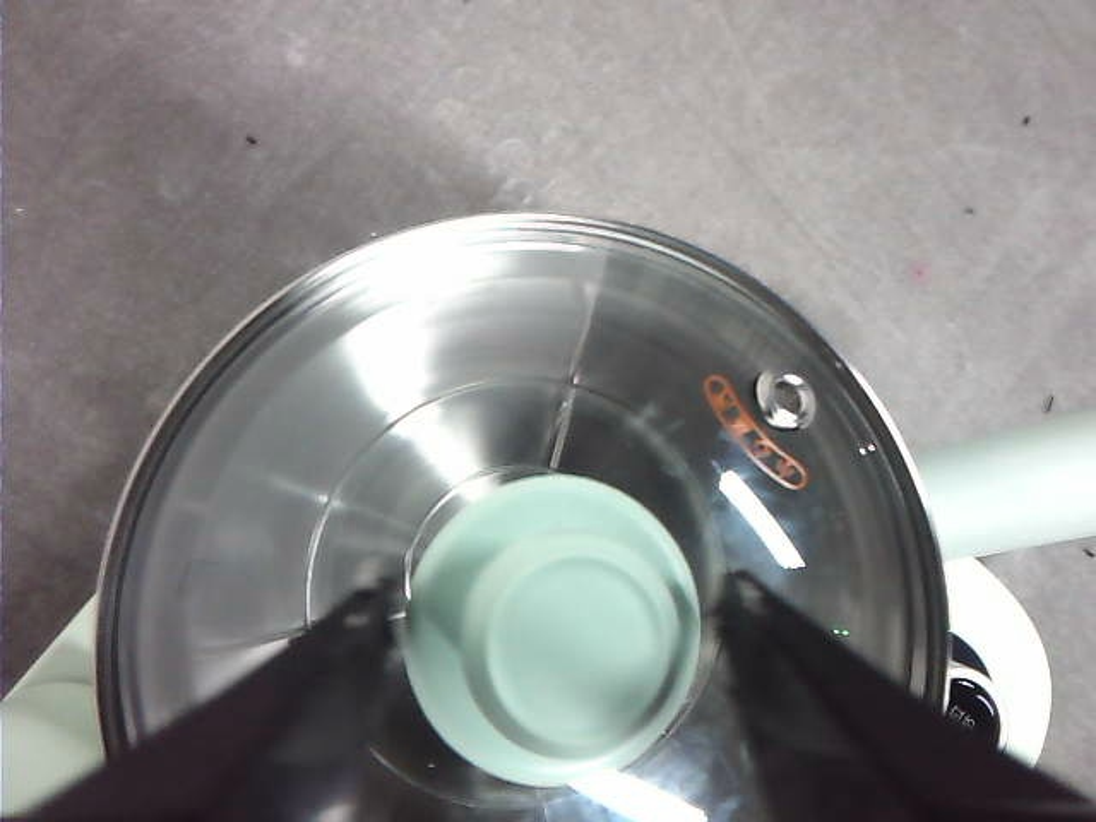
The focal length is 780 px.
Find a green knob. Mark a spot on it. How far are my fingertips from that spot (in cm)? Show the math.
Where the fingertips would meet: pixel (567, 598), depth ≈ 12.3 cm
Green knob: pixel (559, 625), depth ≈ 10.5 cm
Forward = object depth − fingertip depth = 10.5 − 12.3 = -1.8 cm
Right of the fingertips ≈ -0.1 cm
Down from the fingertips ≈ -0.1 cm
Distance = √(forward² + right² + down²) = √((-1.8)² + (-0.1)² + (-0.1)²) = 1.8 cm
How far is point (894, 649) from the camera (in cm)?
15.4
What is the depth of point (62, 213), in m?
0.29
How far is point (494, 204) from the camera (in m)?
0.31
